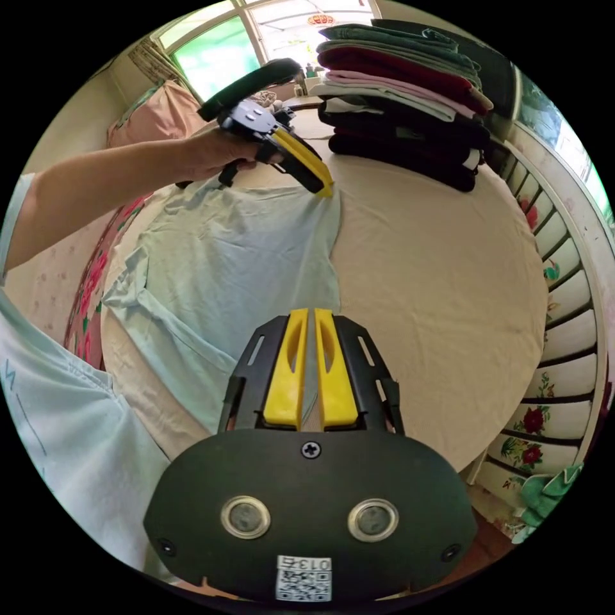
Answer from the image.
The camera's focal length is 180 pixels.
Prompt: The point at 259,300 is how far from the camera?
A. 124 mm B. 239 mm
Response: B

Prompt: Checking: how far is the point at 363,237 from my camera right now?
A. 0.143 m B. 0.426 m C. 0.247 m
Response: C

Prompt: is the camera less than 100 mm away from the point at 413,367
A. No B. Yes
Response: A

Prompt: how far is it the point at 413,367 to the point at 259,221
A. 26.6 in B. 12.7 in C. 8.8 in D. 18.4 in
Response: B

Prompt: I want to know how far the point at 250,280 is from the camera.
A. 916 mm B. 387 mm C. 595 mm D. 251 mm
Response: D

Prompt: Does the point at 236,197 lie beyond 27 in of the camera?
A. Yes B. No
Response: B

